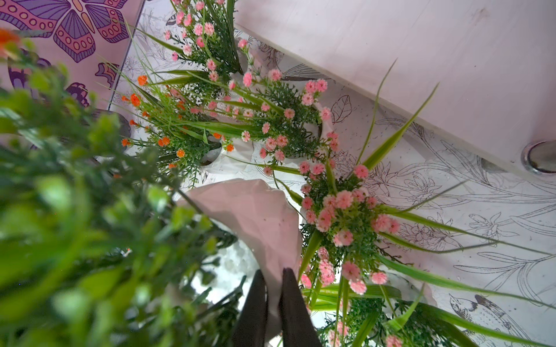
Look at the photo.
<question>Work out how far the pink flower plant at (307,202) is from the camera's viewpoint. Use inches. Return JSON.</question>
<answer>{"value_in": 6.2}</answer>
